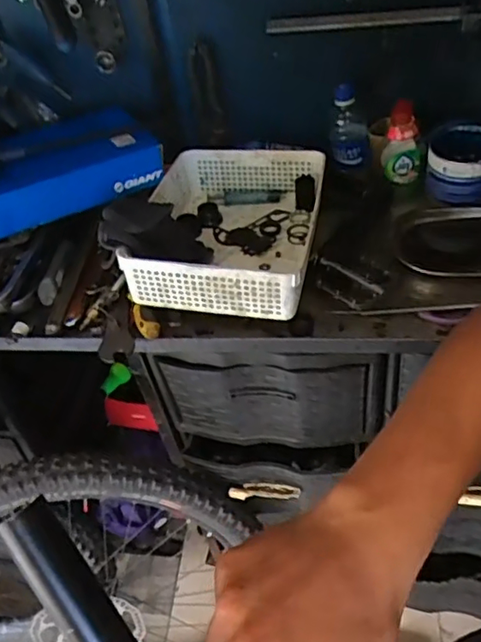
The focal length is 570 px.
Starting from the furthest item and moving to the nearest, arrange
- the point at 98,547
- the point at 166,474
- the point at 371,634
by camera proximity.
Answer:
1. the point at 98,547
2. the point at 166,474
3. the point at 371,634

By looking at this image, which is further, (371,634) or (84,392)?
(84,392)

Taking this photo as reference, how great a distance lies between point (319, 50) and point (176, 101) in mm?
250

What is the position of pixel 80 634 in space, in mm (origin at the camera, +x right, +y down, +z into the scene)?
(-82, 160, 295)

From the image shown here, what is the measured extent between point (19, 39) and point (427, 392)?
2.875 ft

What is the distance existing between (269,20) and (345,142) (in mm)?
221

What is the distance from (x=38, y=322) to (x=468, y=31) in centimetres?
74.3

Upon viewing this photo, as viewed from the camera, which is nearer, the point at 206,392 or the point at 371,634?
the point at 371,634

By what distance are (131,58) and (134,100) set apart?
70 mm

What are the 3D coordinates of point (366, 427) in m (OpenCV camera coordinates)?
(0.195, 0.164, 0.900)

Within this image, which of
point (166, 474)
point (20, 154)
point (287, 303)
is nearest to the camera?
point (287, 303)

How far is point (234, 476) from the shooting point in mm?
950

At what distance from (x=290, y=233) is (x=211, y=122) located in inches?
9.98

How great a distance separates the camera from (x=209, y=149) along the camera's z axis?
37.30 inches

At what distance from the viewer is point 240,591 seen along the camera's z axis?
11.66 inches

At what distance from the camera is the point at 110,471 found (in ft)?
2.929

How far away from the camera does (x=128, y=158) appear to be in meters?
0.859

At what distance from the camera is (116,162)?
85.7 cm

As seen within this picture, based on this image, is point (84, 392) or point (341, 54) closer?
point (341, 54)

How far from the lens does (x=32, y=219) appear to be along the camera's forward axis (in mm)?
814

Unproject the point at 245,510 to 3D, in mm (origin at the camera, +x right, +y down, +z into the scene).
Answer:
(8, 336, 1025)

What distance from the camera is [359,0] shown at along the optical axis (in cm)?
81.2

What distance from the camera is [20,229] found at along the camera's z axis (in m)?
0.810
